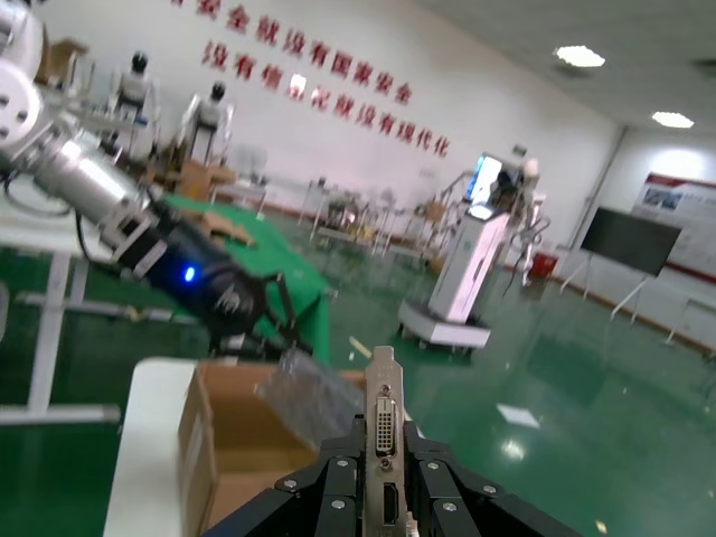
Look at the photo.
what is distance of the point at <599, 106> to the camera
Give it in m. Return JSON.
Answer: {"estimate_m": 7.66}
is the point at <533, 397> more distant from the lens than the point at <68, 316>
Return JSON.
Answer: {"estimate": true}
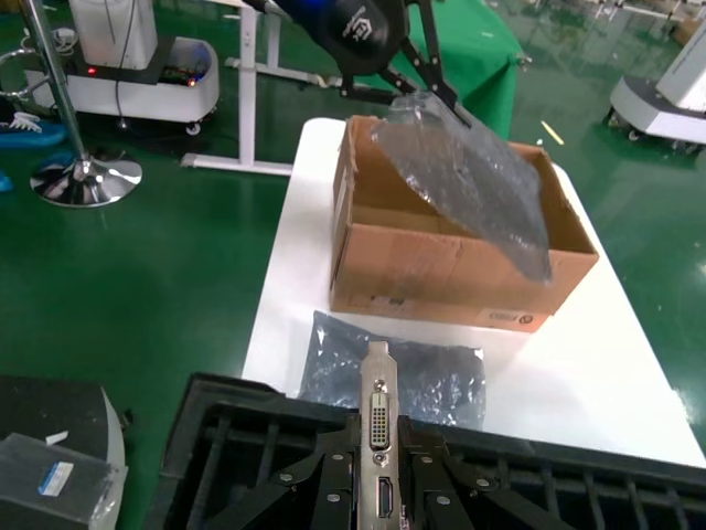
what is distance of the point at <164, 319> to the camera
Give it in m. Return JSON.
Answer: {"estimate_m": 1.34}
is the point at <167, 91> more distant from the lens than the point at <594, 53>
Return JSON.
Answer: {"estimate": false}
